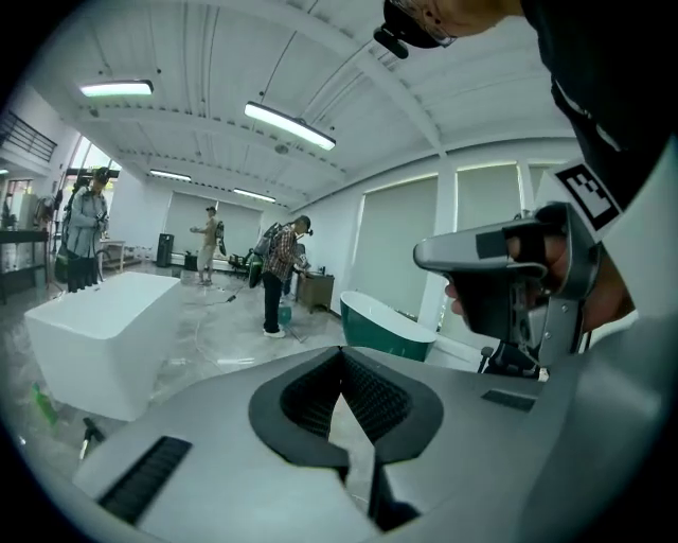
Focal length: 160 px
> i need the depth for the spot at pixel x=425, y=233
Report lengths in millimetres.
The spot at pixel x=425, y=233 appears at a camera distance of 2092 mm.
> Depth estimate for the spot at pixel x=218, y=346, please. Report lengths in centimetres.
In this image, the depth of the spot at pixel x=218, y=346 is roughly 139.9 cm.
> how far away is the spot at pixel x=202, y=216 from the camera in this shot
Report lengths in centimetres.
The spot at pixel x=202, y=216 sits 401.4 cm from the camera.
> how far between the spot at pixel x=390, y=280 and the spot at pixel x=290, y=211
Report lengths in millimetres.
The actual distance between the spot at pixel x=390, y=280 and the spot at pixel x=290, y=211 is close to 4384 mm.
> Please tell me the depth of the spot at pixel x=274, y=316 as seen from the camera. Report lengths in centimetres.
The range from the camera to the spot at pixel x=274, y=316 is 192.2 cm.
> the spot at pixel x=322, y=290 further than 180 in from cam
no
